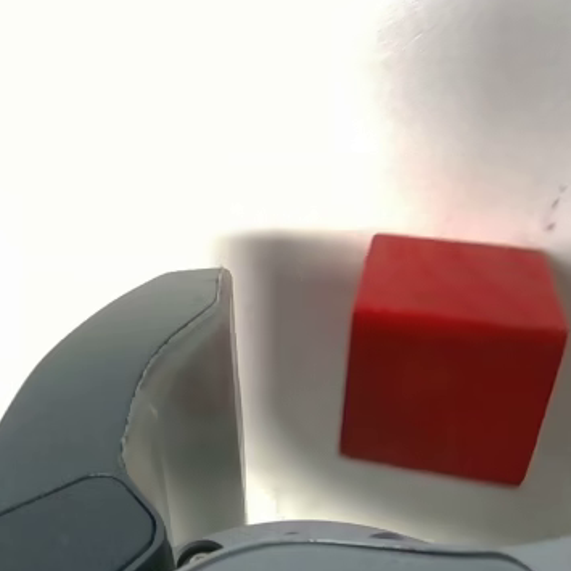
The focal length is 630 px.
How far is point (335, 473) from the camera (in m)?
0.200
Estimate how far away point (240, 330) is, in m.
0.183
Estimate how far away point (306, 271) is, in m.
0.167
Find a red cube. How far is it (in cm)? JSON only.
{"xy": [454, 356], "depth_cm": 12.2}
